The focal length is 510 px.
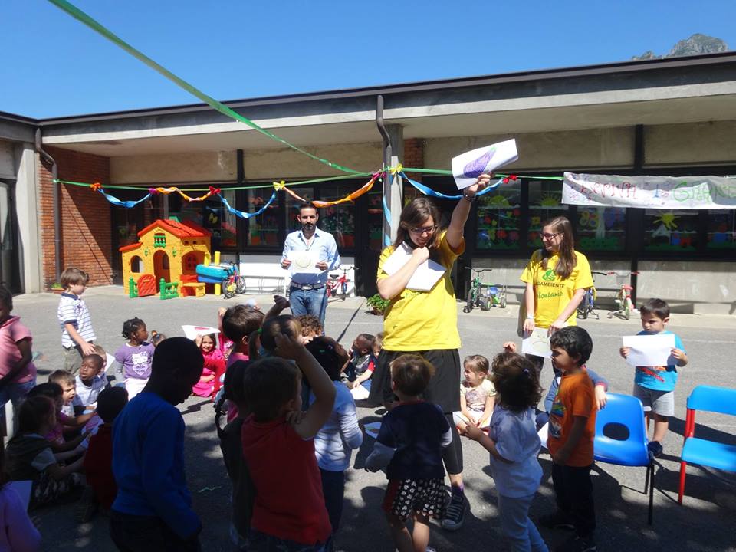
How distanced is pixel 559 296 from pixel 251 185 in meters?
10.9

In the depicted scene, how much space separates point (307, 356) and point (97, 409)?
2.00 m

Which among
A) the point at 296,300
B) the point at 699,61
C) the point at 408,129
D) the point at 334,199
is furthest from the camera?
the point at 334,199

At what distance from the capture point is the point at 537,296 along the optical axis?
4.00m

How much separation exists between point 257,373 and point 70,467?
224cm

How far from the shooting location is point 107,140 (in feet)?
39.7

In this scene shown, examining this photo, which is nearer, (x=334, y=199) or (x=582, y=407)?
(x=582, y=407)

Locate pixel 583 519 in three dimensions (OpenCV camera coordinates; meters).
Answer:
(1.11, 1.26, 2.65)

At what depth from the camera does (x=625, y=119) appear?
970 centimetres

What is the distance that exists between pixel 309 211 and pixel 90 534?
368 centimetres

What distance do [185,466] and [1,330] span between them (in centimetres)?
158

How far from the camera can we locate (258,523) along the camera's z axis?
1902 millimetres

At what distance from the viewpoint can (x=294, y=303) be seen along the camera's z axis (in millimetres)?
5742

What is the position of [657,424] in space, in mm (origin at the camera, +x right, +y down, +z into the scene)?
(2114, 1084, 3740)

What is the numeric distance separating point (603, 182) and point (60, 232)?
41.4 feet

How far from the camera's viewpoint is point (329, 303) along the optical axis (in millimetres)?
11375

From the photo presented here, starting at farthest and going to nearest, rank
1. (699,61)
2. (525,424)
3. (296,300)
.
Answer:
(699,61)
(296,300)
(525,424)

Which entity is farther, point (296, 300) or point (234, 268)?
point (234, 268)

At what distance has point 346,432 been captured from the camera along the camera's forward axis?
2.47m

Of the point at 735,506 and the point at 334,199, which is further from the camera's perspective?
the point at 334,199

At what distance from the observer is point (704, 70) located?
783 centimetres

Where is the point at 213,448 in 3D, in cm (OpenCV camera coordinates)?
(-123, 137, 407)

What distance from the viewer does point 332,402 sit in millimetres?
1885
